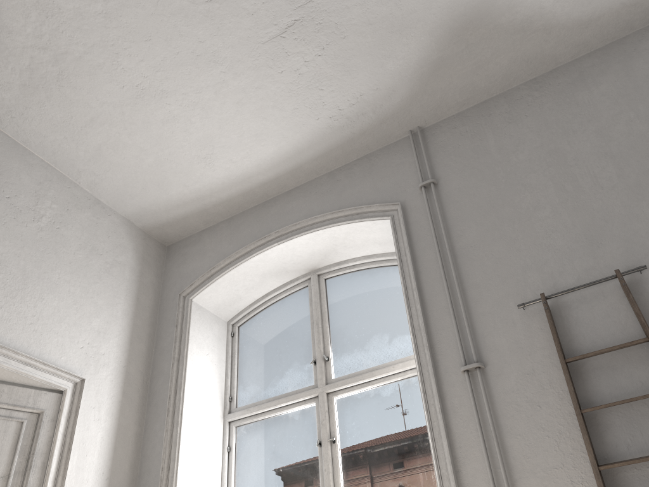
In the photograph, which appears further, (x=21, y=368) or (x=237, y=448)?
(x=237, y=448)

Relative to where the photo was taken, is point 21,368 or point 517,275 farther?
point 21,368

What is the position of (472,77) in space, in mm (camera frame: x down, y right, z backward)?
(-1174, 1018, -3867)

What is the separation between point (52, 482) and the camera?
11.0 ft

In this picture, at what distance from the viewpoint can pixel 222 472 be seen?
4.16 m

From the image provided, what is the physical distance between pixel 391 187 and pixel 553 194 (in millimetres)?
1137

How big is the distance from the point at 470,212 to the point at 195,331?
2327 mm

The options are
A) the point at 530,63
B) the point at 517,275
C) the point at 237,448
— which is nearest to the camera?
the point at 517,275

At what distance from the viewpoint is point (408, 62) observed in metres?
3.73

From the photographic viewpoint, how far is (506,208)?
11.4 ft

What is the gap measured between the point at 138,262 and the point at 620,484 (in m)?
3.76

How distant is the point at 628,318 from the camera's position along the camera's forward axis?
2810 millimetres

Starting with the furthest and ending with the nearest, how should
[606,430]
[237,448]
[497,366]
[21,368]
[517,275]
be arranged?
[237,448], [21,368], [517,275], [497,366], [606,430]

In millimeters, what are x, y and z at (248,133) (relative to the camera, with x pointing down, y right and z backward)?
(-844, -557, -4132)

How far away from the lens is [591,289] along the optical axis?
2.97 meters

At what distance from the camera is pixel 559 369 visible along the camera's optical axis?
112 inches

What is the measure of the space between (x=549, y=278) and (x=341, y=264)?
183cm

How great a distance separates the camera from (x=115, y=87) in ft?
12.2

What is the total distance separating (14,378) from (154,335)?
1.22 m

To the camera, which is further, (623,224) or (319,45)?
(319,45)

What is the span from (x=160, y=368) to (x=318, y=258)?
1509mm

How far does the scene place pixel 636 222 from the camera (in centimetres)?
303

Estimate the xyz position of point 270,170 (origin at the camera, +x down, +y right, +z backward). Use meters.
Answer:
(-0.62, -0.43, -4.45)
